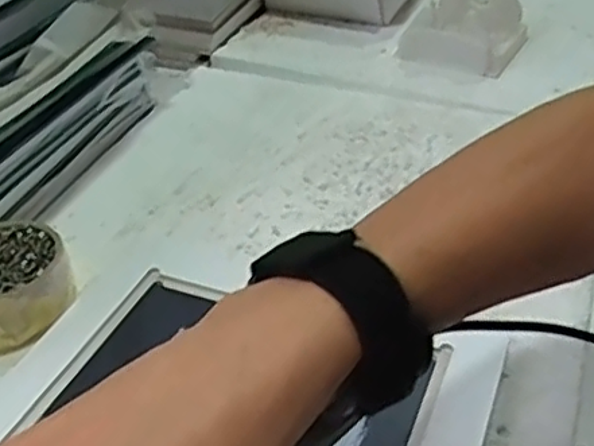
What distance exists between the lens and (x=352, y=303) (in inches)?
9.63

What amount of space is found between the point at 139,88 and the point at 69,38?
0.142 m

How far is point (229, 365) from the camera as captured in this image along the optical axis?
0.712 ft

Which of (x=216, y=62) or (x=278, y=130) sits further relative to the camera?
(x=216, y=62)

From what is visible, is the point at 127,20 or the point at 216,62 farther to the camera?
the point at 216,62

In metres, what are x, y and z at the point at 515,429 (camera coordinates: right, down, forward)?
(0.115, 0.108, 0.413)

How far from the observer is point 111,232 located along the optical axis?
1.905 feet

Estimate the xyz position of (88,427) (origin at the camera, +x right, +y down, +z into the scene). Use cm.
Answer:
(-5.7, 5.6, 21.0)

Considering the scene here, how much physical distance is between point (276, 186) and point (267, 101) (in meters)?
0.149

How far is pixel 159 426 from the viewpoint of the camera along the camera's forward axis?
0.210 meters

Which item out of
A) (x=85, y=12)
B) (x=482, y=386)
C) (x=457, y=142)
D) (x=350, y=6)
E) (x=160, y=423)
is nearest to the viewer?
(x=160, y=423)

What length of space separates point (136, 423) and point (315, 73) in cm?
61.0

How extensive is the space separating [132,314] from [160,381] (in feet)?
0.929

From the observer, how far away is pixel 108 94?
63.2cm

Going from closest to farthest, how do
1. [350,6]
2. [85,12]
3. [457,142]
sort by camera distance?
[85,12] < [457,142] < [350,6]

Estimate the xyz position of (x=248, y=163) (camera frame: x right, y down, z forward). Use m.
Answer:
(-0.040, -0.049, 0.628)

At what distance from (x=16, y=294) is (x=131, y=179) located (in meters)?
0.191

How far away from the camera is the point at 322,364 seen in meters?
0.219

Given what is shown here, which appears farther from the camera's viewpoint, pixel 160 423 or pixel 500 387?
pixel 500 387

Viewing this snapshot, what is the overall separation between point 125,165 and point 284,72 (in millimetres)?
218

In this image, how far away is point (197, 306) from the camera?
19.10 inches

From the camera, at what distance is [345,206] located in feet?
1.906

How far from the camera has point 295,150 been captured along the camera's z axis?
0.639 metres
